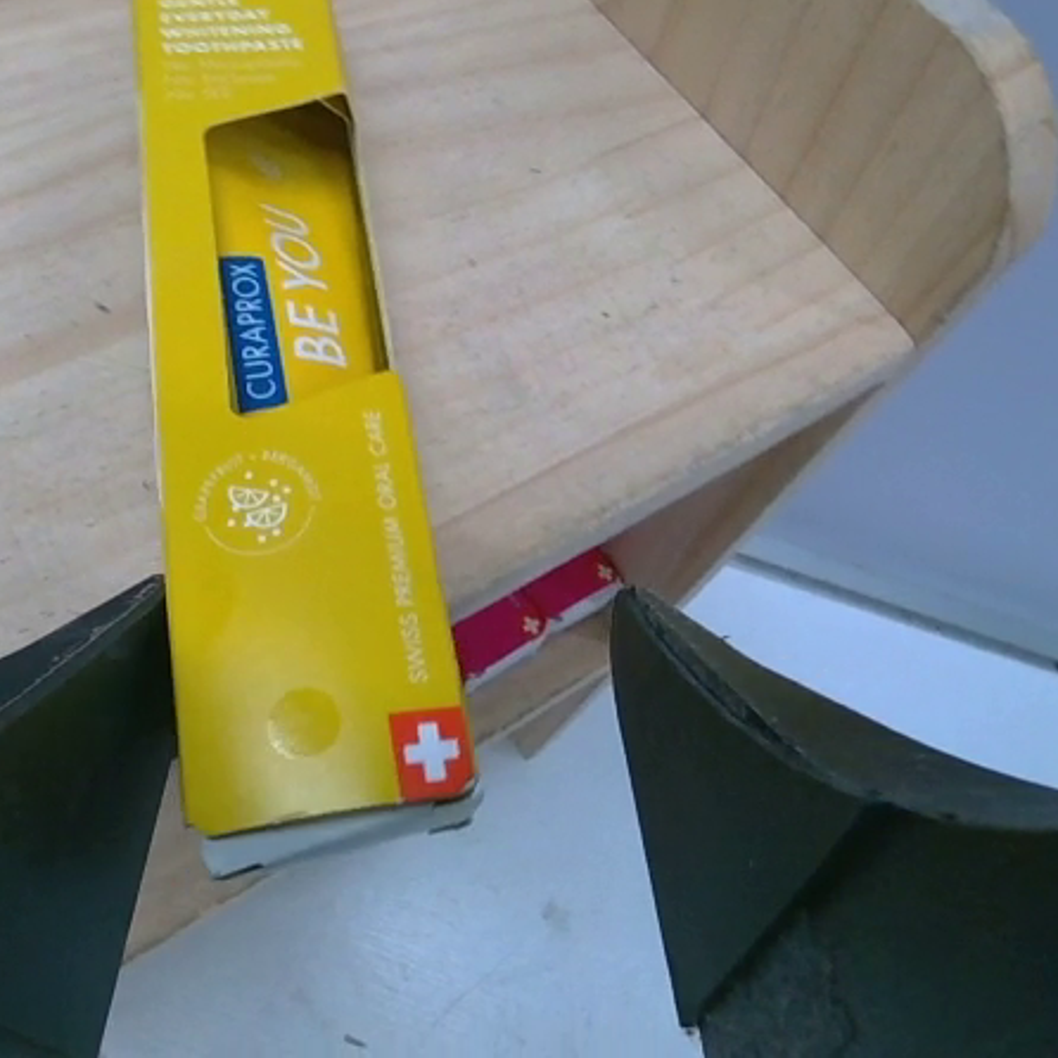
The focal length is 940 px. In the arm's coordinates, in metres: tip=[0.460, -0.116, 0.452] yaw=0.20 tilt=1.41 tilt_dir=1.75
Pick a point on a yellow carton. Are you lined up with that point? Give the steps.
Yellow carton: pixel (323, 724)
Spot straight below the gripper: (400, 606)
Gap right in the picture: about -0.011 m
Gap up in the picture: about -0.024 m
Picture right, in the arm's axes = (cos(yaw), sin(yaw)) = (cos(0.20), sin(0.20)) = (0.980, 0.199)
Picture up, in the arm's axes = (-sin(yaw), cos(yaw)) = (-0.199, 0.980)
Move = gap right * picture right + gap up * picture up = -0.011 * (0.980, 0.199) + (-0.024) * (-0.199, 0.980) = (-0.006, -0.026) m
New position = tip + move = (0.460, -0.116) + (-0.006, -0.026) = (0.454, -0.142) m
Distance to move = sqrt((-0.006)^2 + (-0.026)^2) = 0.027 m
Lined up (within 0.02 m)? 0.027 >= 0.02, so no
